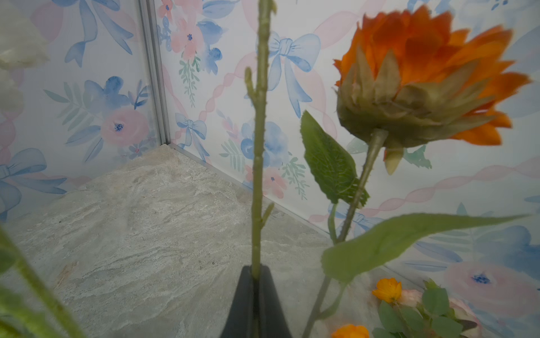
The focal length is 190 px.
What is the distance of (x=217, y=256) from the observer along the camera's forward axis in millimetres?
426

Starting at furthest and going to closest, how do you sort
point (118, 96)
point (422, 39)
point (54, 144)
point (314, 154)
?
point (118, 96) → point (54, 144) → point (314, 154) → point (422, 39)

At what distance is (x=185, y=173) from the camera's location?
602 mm

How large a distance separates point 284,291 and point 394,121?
39.1 centimetres

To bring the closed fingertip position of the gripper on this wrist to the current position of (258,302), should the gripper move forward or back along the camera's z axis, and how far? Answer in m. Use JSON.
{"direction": "back", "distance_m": 0.026}

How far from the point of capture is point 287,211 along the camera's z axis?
1.855ft

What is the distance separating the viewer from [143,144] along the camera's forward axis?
67.9cm

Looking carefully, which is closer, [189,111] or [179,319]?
[179,319]

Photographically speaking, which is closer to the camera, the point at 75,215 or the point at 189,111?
the point at 75,215

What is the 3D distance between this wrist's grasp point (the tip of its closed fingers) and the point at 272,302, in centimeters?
3.1

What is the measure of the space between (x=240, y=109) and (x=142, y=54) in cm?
33.5

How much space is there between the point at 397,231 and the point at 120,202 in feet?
1.883

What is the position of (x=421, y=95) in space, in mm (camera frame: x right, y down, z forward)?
(79, -32, 89)

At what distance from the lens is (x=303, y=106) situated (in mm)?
431

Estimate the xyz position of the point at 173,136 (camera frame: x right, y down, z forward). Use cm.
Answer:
(-30.8, -11.3, 71.4)

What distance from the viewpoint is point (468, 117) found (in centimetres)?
9.2

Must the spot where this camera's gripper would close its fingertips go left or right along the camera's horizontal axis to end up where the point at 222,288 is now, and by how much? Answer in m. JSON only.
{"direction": "left", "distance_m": 0.064}

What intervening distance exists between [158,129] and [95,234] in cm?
38.9

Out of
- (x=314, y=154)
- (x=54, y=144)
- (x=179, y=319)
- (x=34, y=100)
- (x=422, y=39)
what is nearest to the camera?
(x=422, y=39)

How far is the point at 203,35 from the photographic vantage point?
0.473 metres

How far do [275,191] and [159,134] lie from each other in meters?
0.471

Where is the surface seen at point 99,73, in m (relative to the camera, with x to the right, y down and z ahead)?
(-0.400, -0.230, 0.486)

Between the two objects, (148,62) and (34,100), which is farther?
(148,62)

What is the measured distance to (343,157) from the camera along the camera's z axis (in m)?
0.136

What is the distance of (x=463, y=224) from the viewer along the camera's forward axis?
0.086 meters

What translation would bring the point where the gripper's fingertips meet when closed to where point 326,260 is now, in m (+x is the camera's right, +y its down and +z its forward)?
(0.043, 0.000, 0.017)

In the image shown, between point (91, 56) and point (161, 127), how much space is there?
26.4 centimetres
